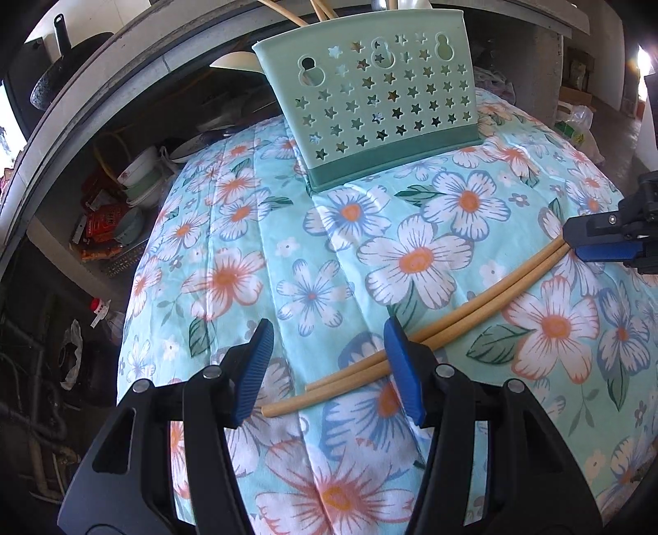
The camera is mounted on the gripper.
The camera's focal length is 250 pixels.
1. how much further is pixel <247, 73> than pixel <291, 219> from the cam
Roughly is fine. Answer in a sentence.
That's about 359 millimeters.
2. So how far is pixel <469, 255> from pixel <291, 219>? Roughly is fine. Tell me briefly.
Roughly 134 millimeters in a straight line.
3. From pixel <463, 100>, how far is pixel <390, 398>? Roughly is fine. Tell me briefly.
Approximately 244 millimeters.
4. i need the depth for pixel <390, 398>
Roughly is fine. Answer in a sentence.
Pixel <390, 398> sits about 104 millimeters away.
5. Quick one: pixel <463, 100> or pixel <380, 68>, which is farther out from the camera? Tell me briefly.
Farther: pixel <463, 100>
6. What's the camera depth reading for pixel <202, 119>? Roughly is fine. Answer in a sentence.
The camera is 625 millimeters from pixel <202, 119>.
